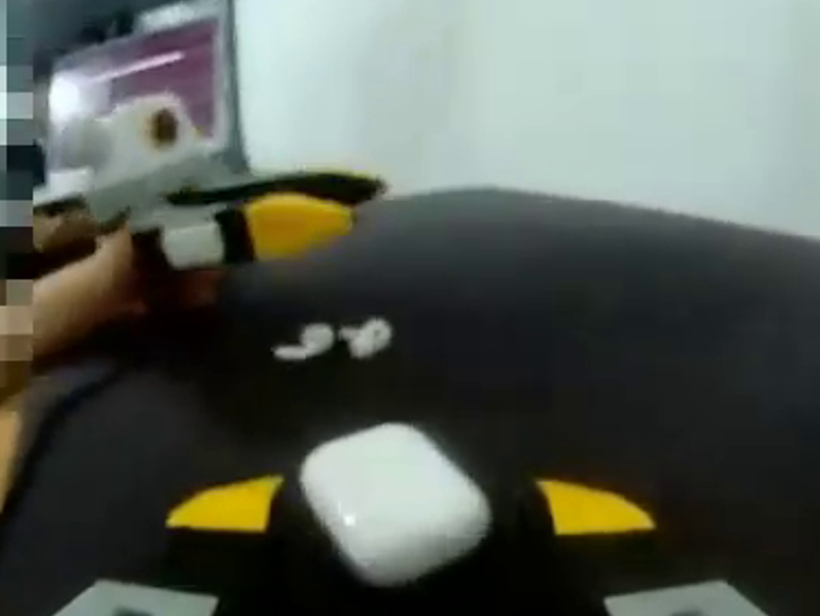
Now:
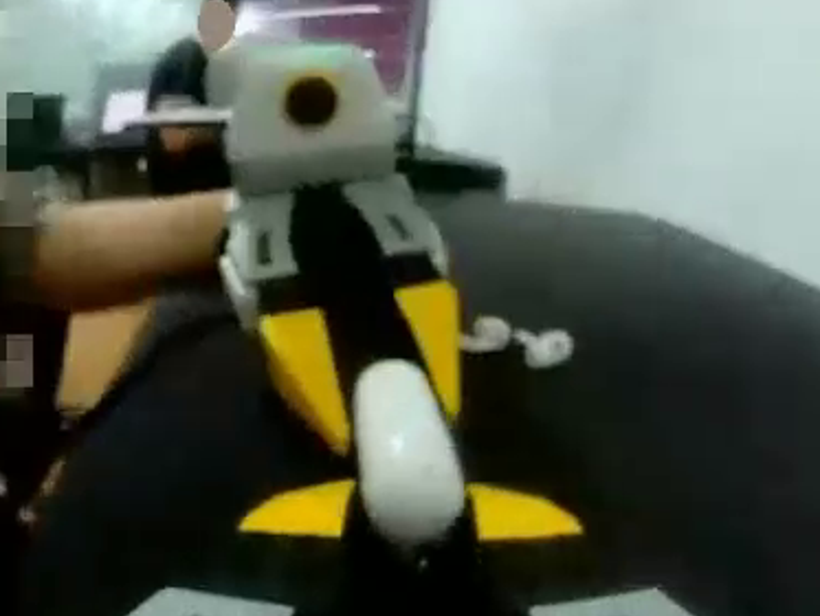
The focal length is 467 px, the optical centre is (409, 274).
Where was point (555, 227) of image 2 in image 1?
[384, 224]
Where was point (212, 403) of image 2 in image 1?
[98, 459]
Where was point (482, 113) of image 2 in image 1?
[306, 128]
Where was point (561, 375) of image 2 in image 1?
[390, 358]
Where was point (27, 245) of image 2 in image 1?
out of view
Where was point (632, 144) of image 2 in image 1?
[450, 125]
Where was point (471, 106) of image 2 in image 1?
[295, 124]
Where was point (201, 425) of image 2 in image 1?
[93, 479]
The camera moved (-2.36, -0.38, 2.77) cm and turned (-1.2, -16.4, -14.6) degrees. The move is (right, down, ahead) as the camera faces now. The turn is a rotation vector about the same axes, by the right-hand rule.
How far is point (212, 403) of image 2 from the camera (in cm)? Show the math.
Same point in image 1: (98, 459)
Lens distortion: too large to triangulate
Estimated depth ≈ 16.1 cm
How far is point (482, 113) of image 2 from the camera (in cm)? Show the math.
Same point in image 1: (306, 128)
Lens distortion: too large to triangulate
Estimated depth ≈ 151.5 cm
